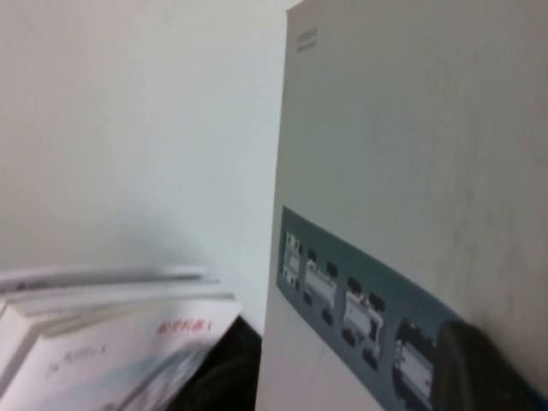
(1) Who is nearer to the camera, point (509, 363) or point (104, 182)?
Solution: Point (509, 363), by the look of it.
(2) i need the depth for point (22, 114)
Answer in centimeters.
Solution: It's about 36.3 centimeters away.
(3) how far is point (104, 182) from point (22, 114) in real life
Answer in centimeters.
Solution: I'd say 7.4 centimeters.
(4) Based on this photo, what's the distance between point (93, 230) and point (80, 140) (centimeters)?
Solution: I'd say 7.2 centimeters.
